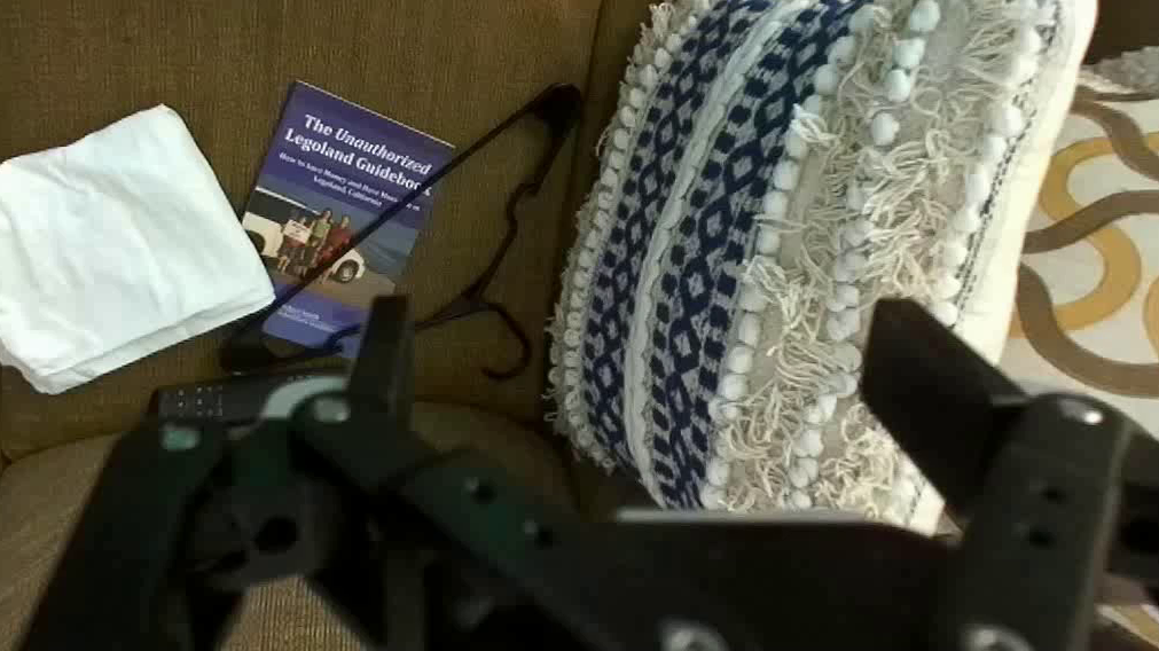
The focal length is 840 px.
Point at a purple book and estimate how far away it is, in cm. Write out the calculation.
Position in the image: (350, 159)
Edges: (288, 340), (374, 112)
Size in pixels = sqrt((374 - 288)^2 + (340 - 112)^2) = 244 px
True size: about 23.0 cm
Depth = focal length * true size / size in pixels = 840 * 23.0 / 244 = 79.2 cm
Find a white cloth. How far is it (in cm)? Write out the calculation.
Position in the image: (89, 248)
Edges: (45, 152), (134, 359)
Size in pixels = sqrt((134 - 45)^2 + (359 - 152)^2) = 225 px
True size: about 19.1 cm
Depth = focal length * true size / size in pixels = 840 * 19.1 / 225 = 71.3 cm
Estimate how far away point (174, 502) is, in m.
0.10
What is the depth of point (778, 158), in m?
0.55
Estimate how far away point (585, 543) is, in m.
0.08
